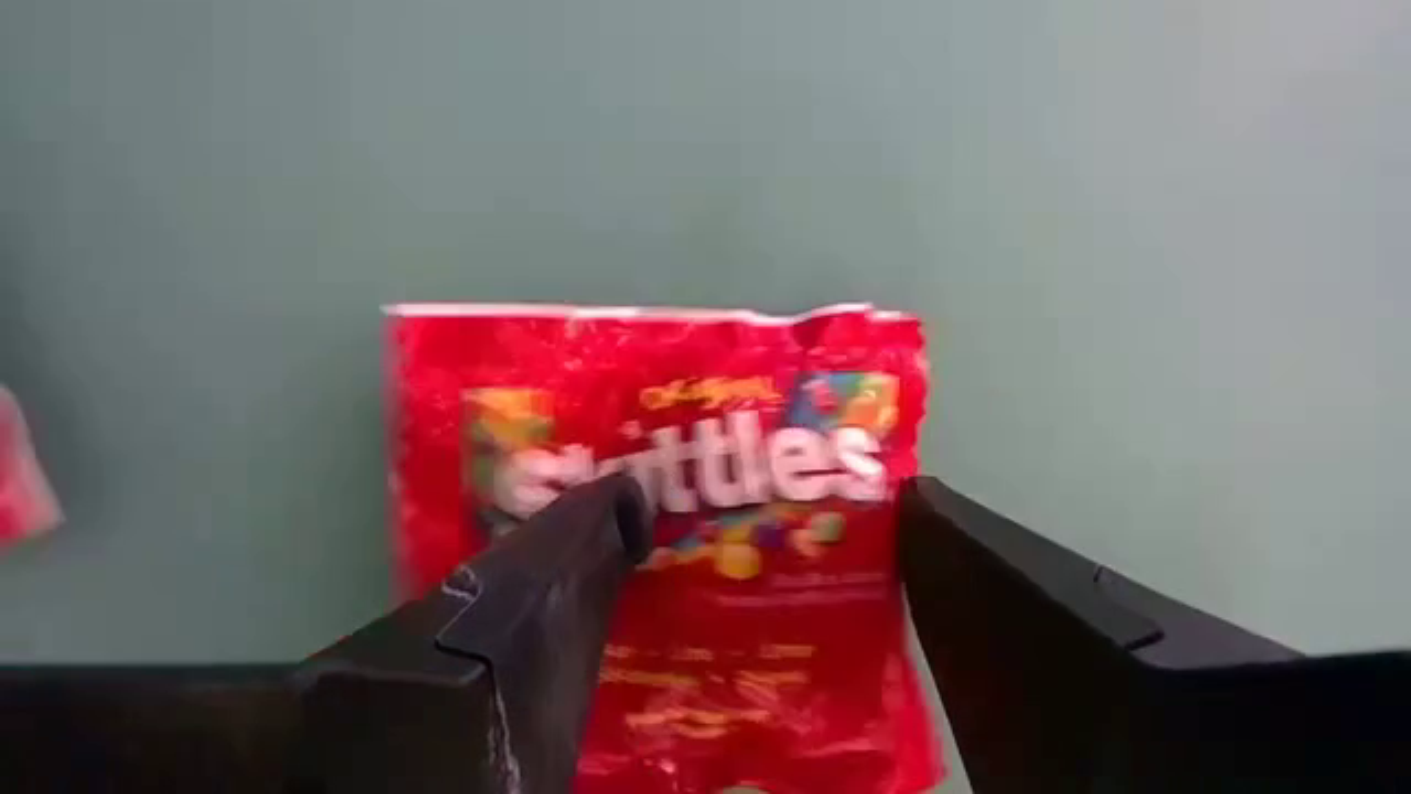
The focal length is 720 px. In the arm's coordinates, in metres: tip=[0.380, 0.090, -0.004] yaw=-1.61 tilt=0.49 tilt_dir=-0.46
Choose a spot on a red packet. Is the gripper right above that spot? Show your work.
Red packet: pixel (660, 477)
Where the gripper would land: (774, 523)
Offset right in the image ~ -0.019 m
Offset up in the image ~ 0.007 m
Image right, in the arm's axes = (cos(yaw), sin(yaw)) = (cos(-1.61), sin(-1.61)) = (-0.039, -0.999)
Image up, in the arm's axes = (-sin(yaw), cos(yaw)) = (0.999, -0.039)
Move = offset right * image right + offset up * image up = -0.019 * (-0.039, -0.999) + 0.007 * (0.999, -0.039) = (0.008, 0.019) m
Target = tip + move = (0.380, 0.090) + (0.008, 0.019) = (0.388, 0.109) m
Length of the move = sqrt(0.008**2 + 0.019**2) = 0.021 m
Lined up (within 0.02 m)? 0.021 >= 0.02, so no
